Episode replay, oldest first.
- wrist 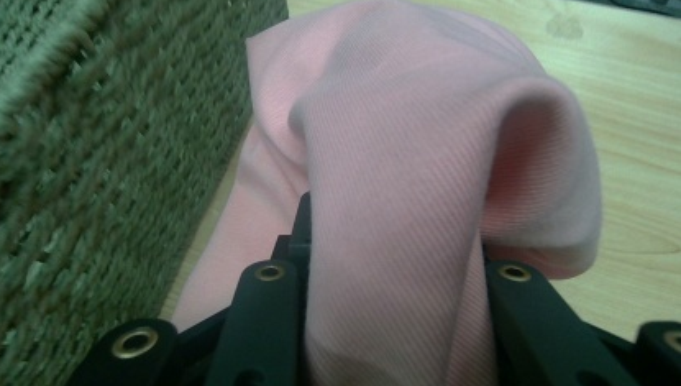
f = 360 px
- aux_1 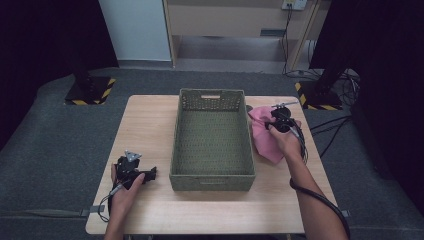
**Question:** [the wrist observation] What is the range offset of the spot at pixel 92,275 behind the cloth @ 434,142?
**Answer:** around 55 mm

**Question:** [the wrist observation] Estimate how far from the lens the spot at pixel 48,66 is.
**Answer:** around 86 mm

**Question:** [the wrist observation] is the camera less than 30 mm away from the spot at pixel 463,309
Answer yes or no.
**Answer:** no

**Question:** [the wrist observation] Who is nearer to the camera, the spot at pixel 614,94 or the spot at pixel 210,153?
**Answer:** the spot at pixel 210,153

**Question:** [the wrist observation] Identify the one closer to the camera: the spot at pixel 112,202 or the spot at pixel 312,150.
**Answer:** the spot at pixel 312,150

